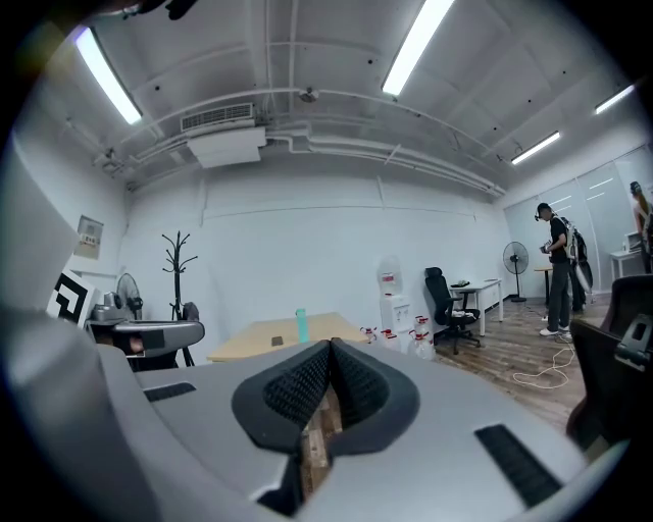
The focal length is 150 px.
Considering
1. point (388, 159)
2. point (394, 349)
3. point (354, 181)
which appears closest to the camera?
point (394, 349)

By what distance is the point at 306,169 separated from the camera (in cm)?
241.2

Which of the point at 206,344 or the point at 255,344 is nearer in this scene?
the point at 255,344

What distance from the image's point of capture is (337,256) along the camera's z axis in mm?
2236

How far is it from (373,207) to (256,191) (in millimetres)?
1933

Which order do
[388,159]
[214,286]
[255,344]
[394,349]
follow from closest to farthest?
[255,344] → [394,349] → [214,286] → [388,159]

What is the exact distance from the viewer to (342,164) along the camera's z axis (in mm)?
2569

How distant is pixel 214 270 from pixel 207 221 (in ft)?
2.574

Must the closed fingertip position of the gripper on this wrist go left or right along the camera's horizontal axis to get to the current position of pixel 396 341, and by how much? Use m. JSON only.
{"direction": "right", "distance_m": 0.832}

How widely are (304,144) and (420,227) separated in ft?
8.056

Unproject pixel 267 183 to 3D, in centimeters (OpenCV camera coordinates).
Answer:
(-94.8, -130.3, 224.9)

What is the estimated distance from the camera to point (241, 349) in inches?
37.55

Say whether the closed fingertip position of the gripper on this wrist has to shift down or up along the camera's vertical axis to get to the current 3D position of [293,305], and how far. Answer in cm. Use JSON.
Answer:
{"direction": "down", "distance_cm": 50.2}

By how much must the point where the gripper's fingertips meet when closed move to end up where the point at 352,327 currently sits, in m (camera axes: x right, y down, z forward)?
(0.228, 0.500, 1.181)

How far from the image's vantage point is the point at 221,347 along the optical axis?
98.4 centimetres

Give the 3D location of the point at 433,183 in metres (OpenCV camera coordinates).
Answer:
(2.471, -1.895, 2.986)

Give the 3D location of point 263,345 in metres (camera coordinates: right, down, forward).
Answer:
(-0.470, 0.603, 1.039)

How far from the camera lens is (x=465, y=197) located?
10.399 ft

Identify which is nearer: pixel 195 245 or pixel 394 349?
pixel 394 349

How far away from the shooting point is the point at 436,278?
235.3 cm

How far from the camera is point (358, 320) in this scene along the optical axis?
2.137 meters

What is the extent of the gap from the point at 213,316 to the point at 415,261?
3266 millimetres

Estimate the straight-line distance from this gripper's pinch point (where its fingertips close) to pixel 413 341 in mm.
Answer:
1833

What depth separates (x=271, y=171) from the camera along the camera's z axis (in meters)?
2.295

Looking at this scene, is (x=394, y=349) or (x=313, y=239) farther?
(x=313, y=239)

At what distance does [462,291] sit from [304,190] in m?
3.162

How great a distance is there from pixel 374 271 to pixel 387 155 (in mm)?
1887
